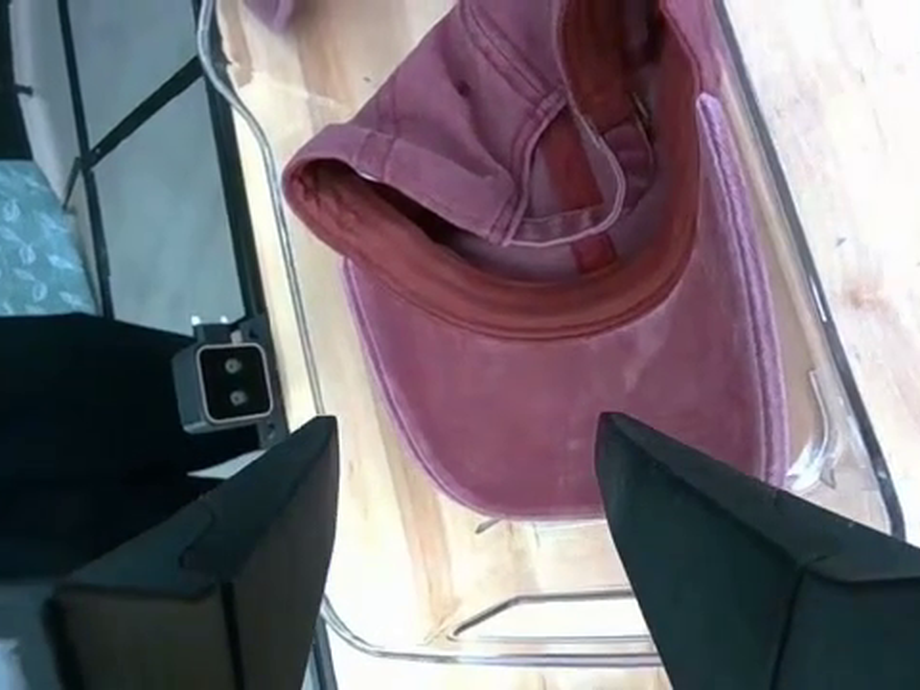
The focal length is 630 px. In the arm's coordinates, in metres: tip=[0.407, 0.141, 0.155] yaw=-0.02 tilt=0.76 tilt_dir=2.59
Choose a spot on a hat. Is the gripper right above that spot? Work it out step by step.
Hat: pixel (524, 194)
Where the gripper would land: (719, 395)
Offset right in the picture ≈ -0.070 m
Offset up in the picture ≈ 0.081 m
Picture right, in the arm's axes = (cos(yaw), sin(yaw)) = (cos(-0.02), sin(-0.02)) = (1.000, -0.020)
Picture up, in the arm's axes = (-sin(yaw), cos(yaw)) = (0.020, 1.000)
Move = offset right × picture right + offset up × picture up = -0.070 × (1.000, -0.020) + 0.081 × (0.020, 1.000) = (-0.068, 0.082) m
Target = tip + move = (0.407, 0.141) + (-0.068, 0.082) = (0.339, 0.223) m
Length of the move = √((-0.068)² + 0.082²) = 0.107 m
Lined up (within 0.02 m)? 0.107 ≥ 0.02, so no
